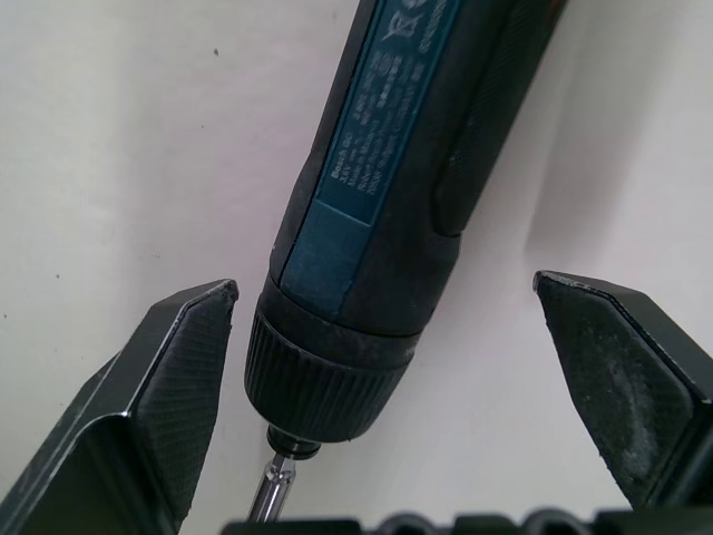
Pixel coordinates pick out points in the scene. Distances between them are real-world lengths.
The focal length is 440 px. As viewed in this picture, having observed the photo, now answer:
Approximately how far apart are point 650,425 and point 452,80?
0.063 meters

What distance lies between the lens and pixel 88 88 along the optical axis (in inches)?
4.19

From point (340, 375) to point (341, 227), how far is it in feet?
0.102

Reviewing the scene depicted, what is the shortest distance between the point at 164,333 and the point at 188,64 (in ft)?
0.211

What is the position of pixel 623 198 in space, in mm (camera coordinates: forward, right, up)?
(103, 64, 16)

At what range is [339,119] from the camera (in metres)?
0.080

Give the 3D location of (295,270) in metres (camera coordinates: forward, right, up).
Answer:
(0.089, -0.012, -0.001)

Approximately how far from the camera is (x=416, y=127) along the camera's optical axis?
0.074 metres

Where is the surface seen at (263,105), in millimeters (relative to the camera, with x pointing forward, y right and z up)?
(101, -22, 37)

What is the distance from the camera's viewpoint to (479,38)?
70 mm

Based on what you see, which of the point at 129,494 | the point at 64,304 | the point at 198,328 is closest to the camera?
the point at 129,494

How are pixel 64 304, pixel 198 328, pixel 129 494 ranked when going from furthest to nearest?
pixel 64 304 → pixel 198 328 → pixel 129 494

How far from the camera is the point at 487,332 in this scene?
0.347 feet

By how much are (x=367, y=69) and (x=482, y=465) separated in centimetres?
10.3

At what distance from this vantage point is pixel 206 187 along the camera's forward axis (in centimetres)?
10.9

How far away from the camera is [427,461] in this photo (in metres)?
0.123

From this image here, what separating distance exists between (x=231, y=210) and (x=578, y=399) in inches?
3.53

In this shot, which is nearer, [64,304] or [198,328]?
[198,328]

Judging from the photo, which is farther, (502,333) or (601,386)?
(502,333)

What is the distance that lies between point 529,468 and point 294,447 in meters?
0.061

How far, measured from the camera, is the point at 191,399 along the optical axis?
0.077 meters

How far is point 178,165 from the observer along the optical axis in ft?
0.356
